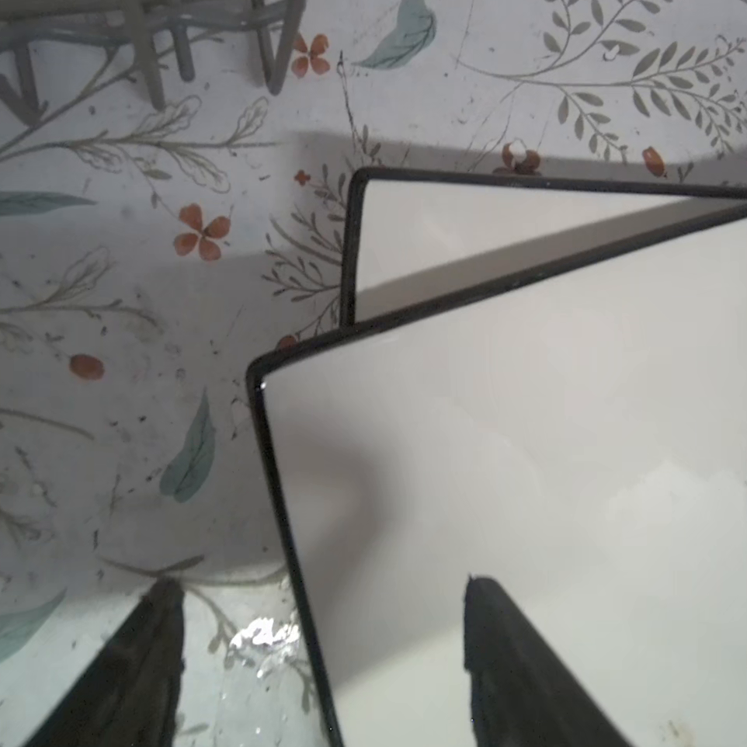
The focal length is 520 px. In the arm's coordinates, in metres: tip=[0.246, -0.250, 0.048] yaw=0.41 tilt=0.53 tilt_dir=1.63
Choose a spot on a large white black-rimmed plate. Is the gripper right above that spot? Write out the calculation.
Large white black-rimmed plate: pixel (692, 437)
Where the gripper would land: (309, 572)
Error right in the image: about 0.103 m
Error up in the image: about 0.021 m
Image right, in the arm's axes = (cos(yaw), sin(yaw)) = (cos(0.41), sin(0.41)) = (0.917, 0.399)
Image up, in the arm's axes = (-sin(yaw), cos(yaw)) = (-0.399, 0.917)
Move = error right * image right + error up * image up = 0.103 * (0.917, 0.399) + 0.021 * (-0.399, 0.917) = (0.086, 0.060) m
New position = tip + move = (0.246, -0.250) + (0.086, 0.060) = (0.332, -0.190) m
Length of the move = sqrt(0.086^2 + 0.060^2) = 0.105 m
Lined up (within 0.02 m)? 0.105 >= 0.02, so no
